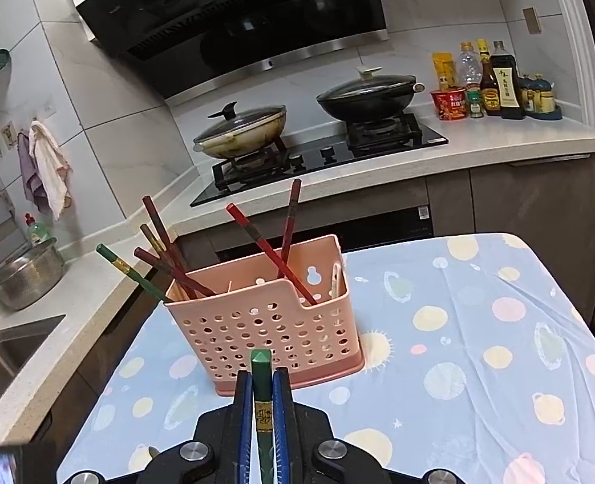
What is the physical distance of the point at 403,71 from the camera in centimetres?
121.4

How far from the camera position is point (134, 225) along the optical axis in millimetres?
970

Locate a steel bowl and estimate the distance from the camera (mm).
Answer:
[28, 277], 768 mm

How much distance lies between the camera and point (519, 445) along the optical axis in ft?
0.76

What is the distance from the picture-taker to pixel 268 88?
4.257 ft

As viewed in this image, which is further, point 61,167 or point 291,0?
point 291,0

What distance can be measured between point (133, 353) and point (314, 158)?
725 mm

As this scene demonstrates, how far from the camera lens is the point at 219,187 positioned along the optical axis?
1.08 m

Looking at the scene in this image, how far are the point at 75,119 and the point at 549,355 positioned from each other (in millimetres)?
1134

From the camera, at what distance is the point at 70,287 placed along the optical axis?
773 mm

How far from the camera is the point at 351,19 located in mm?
1055

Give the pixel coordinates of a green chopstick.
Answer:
(263, 425)

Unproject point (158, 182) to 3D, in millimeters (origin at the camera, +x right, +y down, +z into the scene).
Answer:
(-479, -220, 1164)

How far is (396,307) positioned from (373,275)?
0.277 ft

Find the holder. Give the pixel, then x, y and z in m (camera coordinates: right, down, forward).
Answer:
(267, 322), at (-0.029, 0.079, 0.342)

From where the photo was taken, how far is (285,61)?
47.45 inches

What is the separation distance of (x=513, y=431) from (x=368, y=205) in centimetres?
67.6

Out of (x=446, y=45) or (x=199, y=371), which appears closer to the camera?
(x=199, y=371)

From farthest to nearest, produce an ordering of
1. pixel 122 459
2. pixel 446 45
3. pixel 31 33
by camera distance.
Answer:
pixel 446 45
pixel 31 33
pixel 122 459

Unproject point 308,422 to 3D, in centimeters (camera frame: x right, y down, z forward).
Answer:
(0.4, 4.8, 8.6)
